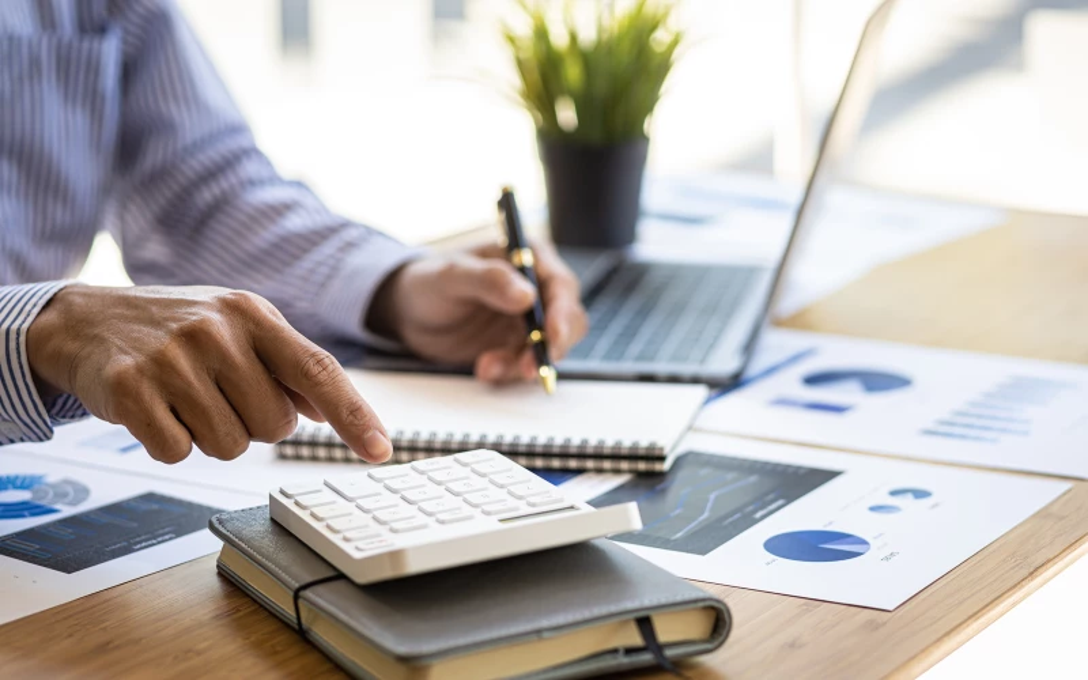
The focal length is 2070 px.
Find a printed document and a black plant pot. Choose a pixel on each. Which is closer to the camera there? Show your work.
Printed document: pixel (819, 520), depth ≈ 96.8 cm
Black plant pot: pixel (593, 191), depth ≈ 146.3 cm
Depths: 96.8 < 146.3
Closer: printed document
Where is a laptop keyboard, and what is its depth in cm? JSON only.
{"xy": [661, 312], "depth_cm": 130.7}
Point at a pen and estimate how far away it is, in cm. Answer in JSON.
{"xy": [529, 271], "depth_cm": 121.2}
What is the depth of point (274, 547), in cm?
88.6
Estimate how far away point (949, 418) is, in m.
1.108
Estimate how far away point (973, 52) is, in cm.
130.0
